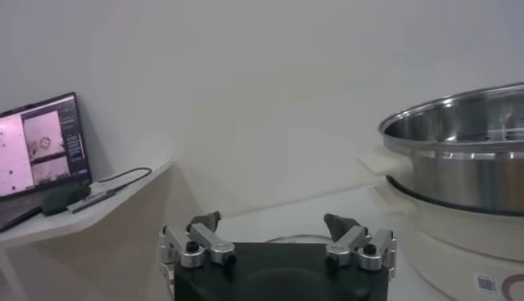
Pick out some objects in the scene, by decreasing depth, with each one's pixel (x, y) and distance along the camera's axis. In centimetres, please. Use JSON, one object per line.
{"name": "black laptop", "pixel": [42, 152], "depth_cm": 73.6}
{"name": "white electric steamer pot", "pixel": [452, 167], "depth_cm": 27.6}

